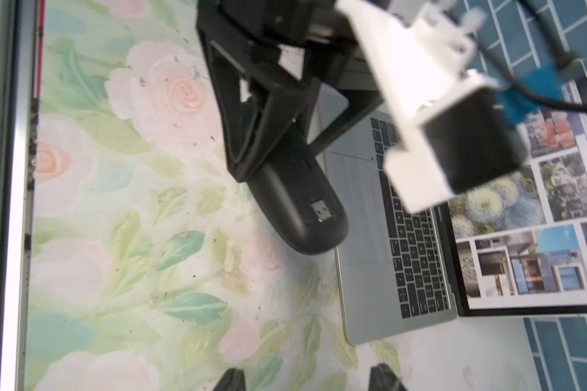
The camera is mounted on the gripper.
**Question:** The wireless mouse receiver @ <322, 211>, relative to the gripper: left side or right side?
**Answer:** Right

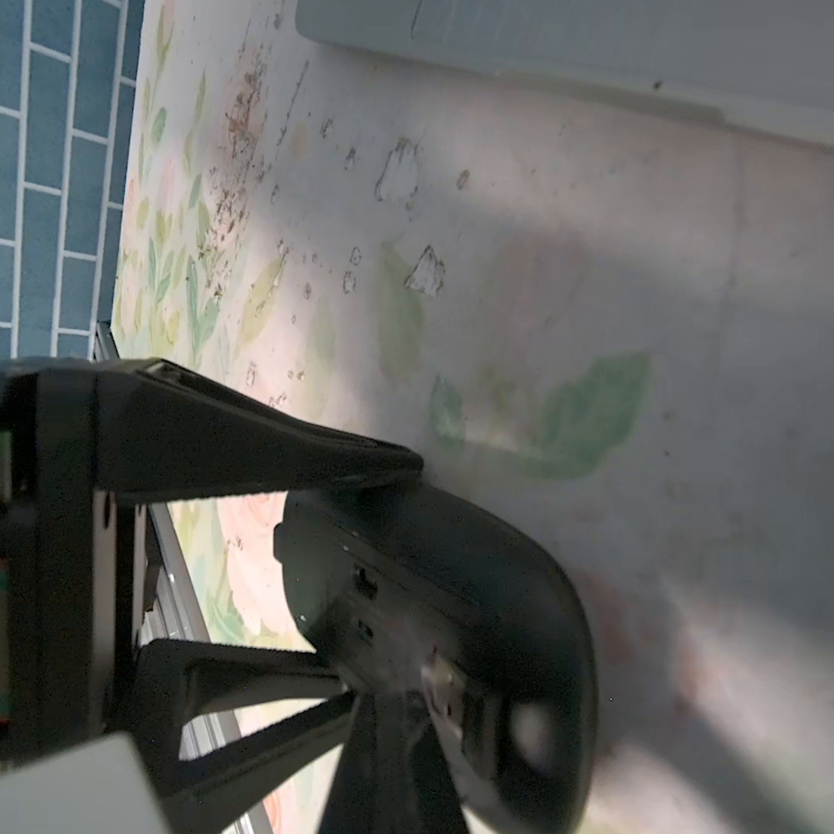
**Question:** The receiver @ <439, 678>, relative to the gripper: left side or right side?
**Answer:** Right

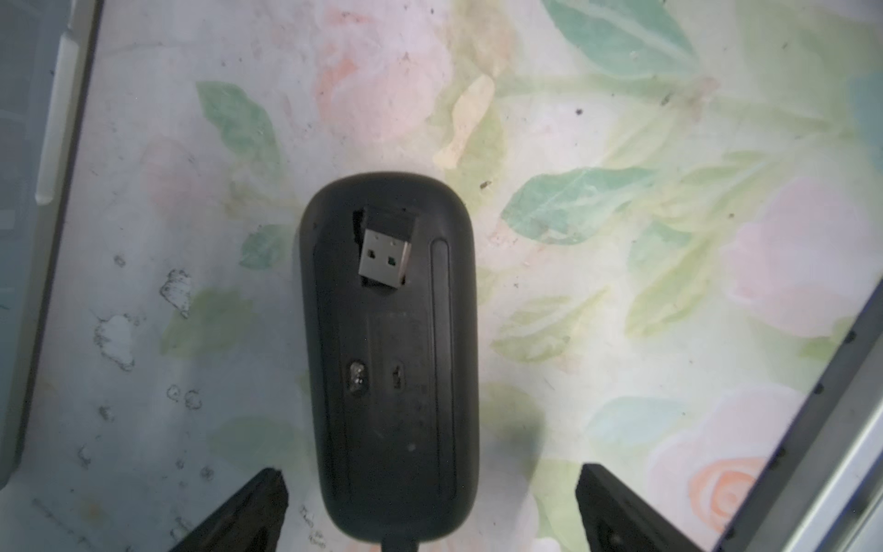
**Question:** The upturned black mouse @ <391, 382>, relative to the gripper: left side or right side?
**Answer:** Left

